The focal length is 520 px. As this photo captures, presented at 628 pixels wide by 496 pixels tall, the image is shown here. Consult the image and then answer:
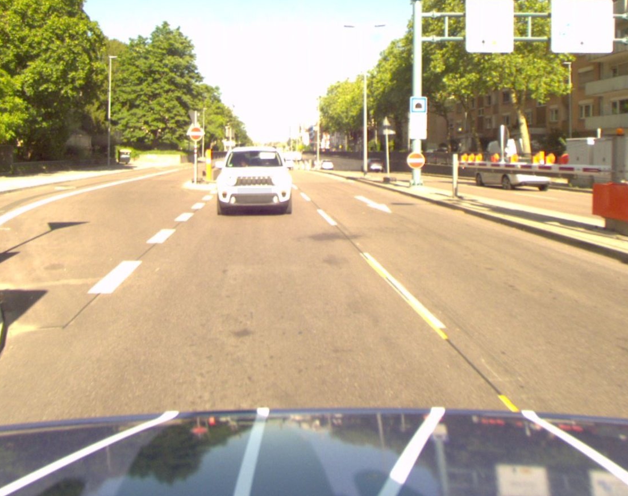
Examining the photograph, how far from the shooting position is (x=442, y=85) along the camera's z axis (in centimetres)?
4264

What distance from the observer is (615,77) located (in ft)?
128

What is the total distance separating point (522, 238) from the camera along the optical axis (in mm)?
10028

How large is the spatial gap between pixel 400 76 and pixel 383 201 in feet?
125

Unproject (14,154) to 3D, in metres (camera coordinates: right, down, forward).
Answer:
(-16.20, -4.91, 25.94)

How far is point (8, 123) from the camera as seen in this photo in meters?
20.6

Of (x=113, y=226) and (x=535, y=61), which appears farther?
(x=535, y=61)

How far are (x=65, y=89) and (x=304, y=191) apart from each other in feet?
43.4

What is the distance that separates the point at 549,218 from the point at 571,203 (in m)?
6.96

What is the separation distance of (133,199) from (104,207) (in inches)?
97.2

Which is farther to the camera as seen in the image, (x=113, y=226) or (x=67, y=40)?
(x=67, y=40)

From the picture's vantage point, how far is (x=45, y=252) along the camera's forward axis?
26.6ft

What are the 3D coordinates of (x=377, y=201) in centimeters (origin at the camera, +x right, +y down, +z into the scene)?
(195, -155, 1696)

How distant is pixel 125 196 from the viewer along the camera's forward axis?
1787 cm

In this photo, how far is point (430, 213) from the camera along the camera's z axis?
13845 mm

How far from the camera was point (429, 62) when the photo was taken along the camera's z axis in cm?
4572

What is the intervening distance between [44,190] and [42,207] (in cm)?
603

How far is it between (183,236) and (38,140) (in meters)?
23.7

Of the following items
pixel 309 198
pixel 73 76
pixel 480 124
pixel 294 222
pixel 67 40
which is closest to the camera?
pixel 294 222

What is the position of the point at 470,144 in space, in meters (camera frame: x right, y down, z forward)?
(19.20, -13.27, 65.73)

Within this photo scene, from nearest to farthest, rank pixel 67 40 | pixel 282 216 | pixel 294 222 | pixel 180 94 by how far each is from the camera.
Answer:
1. pixel 294 222
2. pixel 282 216
3. pixel 67 40
4. pixel 180 94

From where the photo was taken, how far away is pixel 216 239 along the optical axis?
953 cm

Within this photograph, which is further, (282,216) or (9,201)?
(9,201)
